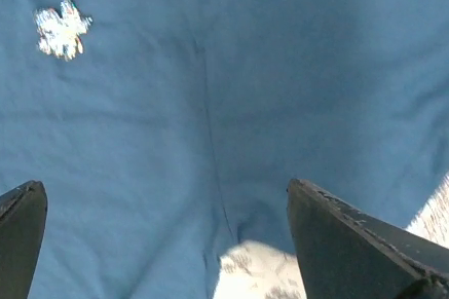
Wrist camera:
Input: Which way is the fabric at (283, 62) from the gripper, left or right?
A: left
B: right
Output: B
Input: How far must the end effector move forward until its tips are level with the fabric?
A: 134 millimetres
B: 234 millimetres
C: 76 millimetres
Output: A
